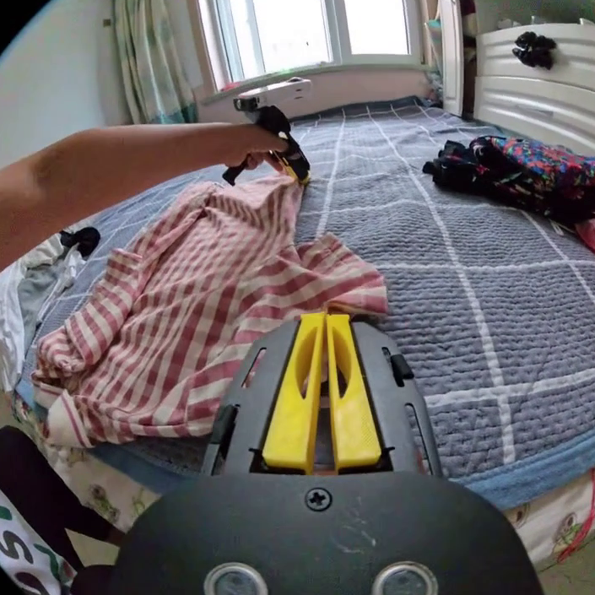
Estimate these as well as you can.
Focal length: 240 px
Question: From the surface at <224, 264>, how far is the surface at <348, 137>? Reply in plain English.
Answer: The actual distance between the surface at <224, 264> and the surface at <348, 137> is close to 77.0 centimetres.

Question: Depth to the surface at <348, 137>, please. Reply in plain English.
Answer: The scene depth at the surface at <348, 137> is 77.8 centimetres.

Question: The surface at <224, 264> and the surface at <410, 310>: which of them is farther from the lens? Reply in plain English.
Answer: Between the surface at <224, 264> and the surface at <410, 310>, the more distant from the lens is the surface at <224, 264>.

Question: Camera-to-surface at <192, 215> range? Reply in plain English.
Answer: The scene depth at the surface at <192, 215> is 46.9 centimetres.

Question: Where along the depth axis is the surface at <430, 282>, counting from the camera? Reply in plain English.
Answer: The surface at <430, 282> has a depth from the camera of 22.0 centimetres.

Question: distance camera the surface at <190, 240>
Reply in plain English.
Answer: The surface at <190, 240> has a depth from the camera of 43.1 centimetres.

